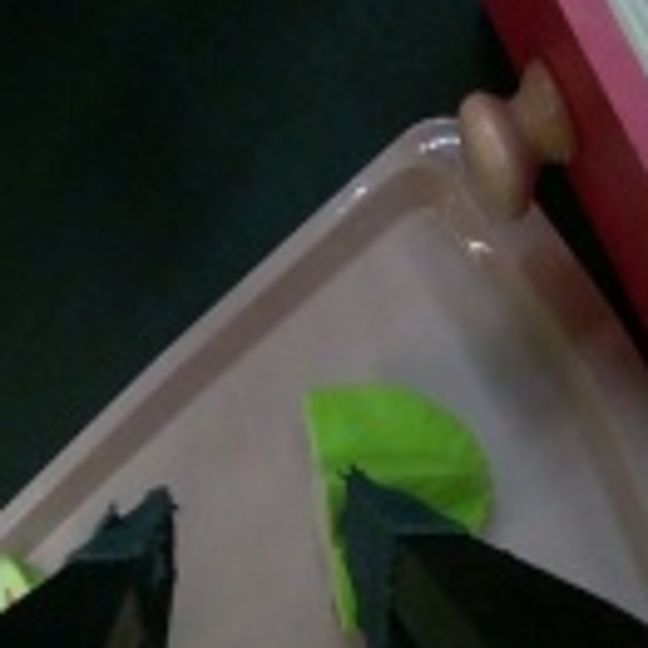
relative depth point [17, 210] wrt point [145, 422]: 5 cm
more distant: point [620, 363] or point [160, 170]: Point [160, 170]
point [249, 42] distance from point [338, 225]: 8 cm
